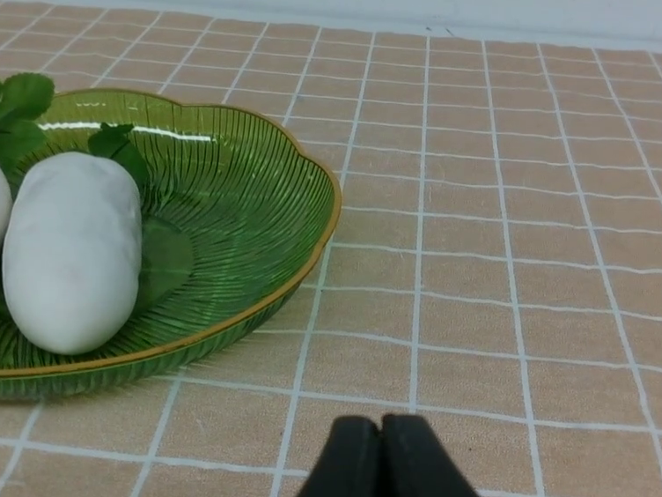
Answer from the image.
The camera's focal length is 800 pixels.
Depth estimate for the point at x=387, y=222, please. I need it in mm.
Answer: Looks like 441 mm.
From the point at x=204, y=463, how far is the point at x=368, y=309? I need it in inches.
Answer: Best guess: 4.4 in.
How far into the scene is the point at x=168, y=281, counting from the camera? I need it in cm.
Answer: About 38.7 cm.
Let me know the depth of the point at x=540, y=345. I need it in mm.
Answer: Looks like 358 mm.
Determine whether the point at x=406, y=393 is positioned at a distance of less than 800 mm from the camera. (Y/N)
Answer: Y
